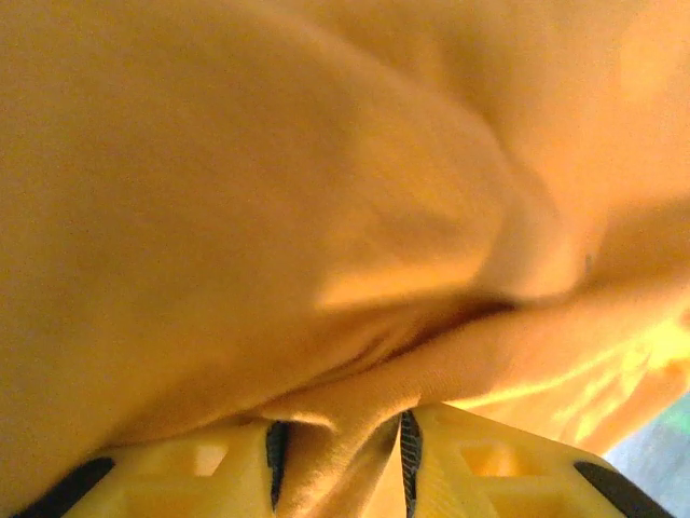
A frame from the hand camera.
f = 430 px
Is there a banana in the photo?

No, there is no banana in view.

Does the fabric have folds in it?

Yes, it has folds.

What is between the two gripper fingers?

A fold of orange cloth

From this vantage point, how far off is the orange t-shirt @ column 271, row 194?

about 0.066 m

